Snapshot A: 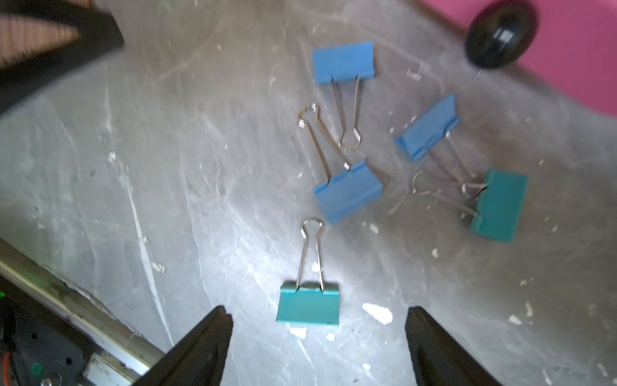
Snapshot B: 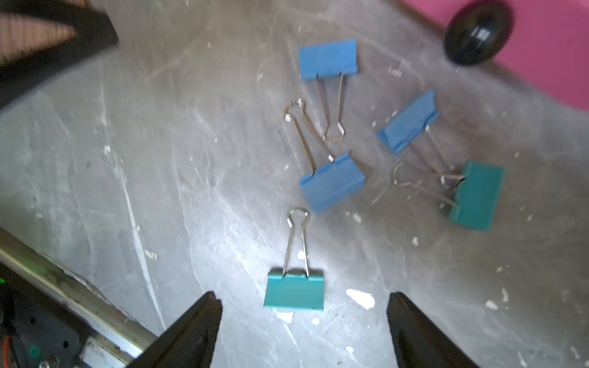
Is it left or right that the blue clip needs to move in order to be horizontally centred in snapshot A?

Left

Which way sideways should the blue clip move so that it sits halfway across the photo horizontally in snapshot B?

Left

